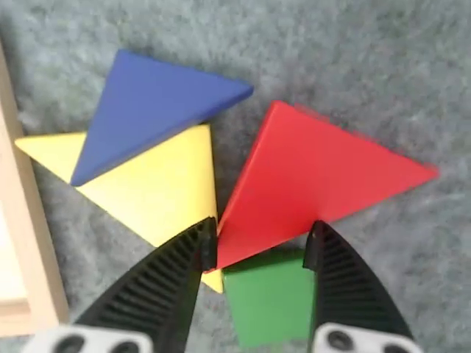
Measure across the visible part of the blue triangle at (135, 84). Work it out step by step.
Actual size ≈ 3.2 cm
Endpoints: (118, 51), (164, 140)
Size in pixels = √((164 − 118)² + (140 − 51)²) = 100 px
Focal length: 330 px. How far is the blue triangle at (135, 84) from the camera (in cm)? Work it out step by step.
Distance from the camera = focal length × actual size ÷ size in pixels = 330 × 3.2 ÷ 100 = 10.6 cm
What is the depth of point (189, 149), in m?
0.121
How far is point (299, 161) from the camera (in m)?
0.118
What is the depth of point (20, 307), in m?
0.145
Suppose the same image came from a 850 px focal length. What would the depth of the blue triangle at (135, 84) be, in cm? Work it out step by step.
Distance from the camera = focal length × actual size ÷ size in pixels = 850 × 3.2 ÷ 100 = 27.2 cm
